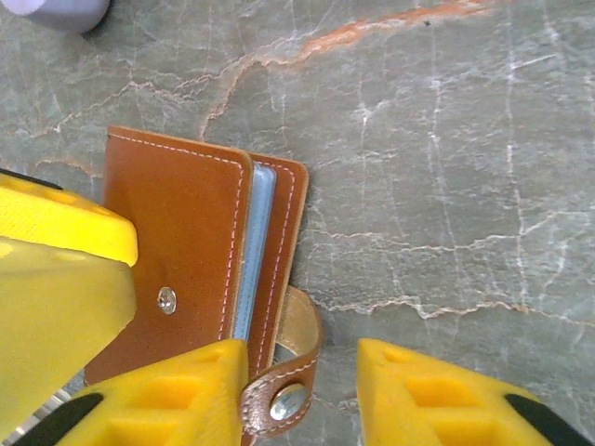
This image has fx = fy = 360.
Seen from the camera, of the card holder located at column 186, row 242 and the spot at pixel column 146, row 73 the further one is the spot at pixel column 146, row 73.
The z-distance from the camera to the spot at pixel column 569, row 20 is 8.9 cm.
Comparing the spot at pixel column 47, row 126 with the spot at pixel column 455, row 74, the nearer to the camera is the spot at pixel column 455, row 74.
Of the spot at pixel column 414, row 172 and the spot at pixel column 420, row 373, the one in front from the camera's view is the spot at pixel column 420, row 373.
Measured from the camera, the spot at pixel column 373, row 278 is 11.3 cm away.
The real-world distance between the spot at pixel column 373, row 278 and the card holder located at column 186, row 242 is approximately 5.9 cm.
